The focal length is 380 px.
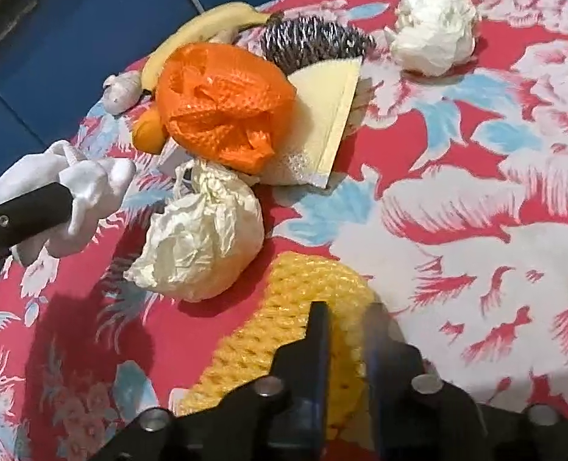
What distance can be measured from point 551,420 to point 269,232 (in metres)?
0.143

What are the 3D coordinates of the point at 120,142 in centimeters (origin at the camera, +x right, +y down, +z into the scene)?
(-16.1, -8.2, 33.3)

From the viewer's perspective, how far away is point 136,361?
0.176 meters

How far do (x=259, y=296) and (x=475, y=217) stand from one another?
9.8 cm

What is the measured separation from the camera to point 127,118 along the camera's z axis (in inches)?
14.36

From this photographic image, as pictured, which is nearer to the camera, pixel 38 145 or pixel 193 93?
pixel 193 93

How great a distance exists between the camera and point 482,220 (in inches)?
5.28

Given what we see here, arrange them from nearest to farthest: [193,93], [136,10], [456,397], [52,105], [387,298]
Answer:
1. [456,397]
2. [387,298]
3. [193,93]
4. [136,10]
5. [52,105]

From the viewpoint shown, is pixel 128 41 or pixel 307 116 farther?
pixel 128 41

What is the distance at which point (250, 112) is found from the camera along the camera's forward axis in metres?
0.150

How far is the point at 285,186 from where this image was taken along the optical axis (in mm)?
189

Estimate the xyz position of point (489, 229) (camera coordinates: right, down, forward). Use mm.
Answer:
(80, 0, 131)

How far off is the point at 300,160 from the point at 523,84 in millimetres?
129

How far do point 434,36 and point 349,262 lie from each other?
0.126 meters

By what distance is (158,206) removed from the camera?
0.239 metres

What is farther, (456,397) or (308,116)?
(308,116)

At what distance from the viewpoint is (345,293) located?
0.129 meters

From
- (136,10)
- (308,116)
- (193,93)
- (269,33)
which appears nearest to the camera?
(193,93)

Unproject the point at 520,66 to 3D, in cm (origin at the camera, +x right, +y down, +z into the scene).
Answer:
(13.2, -9.5, 16.8)

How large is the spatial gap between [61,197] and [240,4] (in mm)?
296

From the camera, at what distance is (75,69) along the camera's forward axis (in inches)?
20.89

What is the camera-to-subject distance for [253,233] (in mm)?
165

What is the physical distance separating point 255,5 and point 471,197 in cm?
55.5
